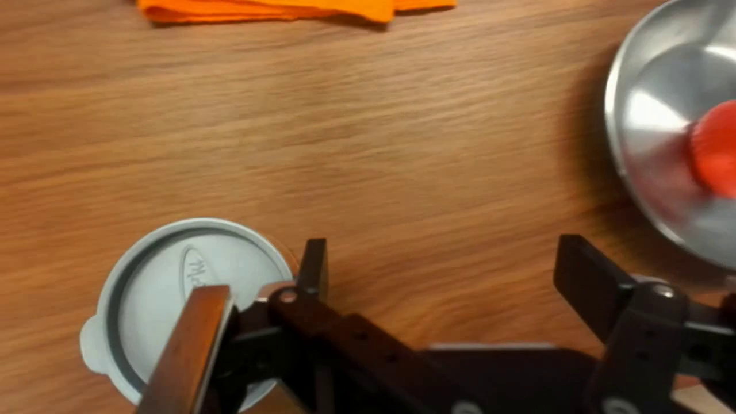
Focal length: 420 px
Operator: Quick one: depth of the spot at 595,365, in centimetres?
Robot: 9.0 centimetres
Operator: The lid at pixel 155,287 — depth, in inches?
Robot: 7.2 inches
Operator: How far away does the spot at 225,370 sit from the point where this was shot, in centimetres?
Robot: 9.0 centimetres
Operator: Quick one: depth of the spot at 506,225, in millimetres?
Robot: 208 millimetres
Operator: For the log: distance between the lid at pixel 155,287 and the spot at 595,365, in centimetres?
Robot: 16.8 centimetres
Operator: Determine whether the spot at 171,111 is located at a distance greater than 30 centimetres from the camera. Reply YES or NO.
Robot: NO
